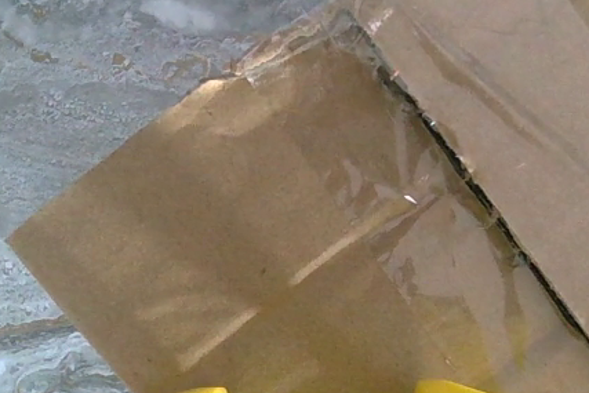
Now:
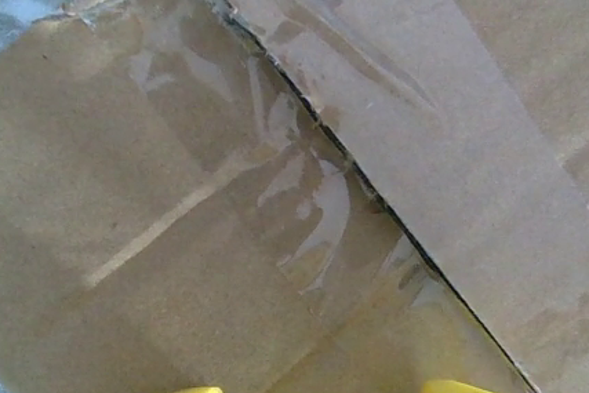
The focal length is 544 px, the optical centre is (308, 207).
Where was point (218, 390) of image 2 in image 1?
moved
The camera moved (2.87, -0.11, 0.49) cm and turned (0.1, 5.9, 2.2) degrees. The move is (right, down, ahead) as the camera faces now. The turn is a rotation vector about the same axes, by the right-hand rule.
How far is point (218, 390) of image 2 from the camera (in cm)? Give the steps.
Same point in image 1: it moved, so can't triangulate
Estimated depth ≈ 8.8 cm
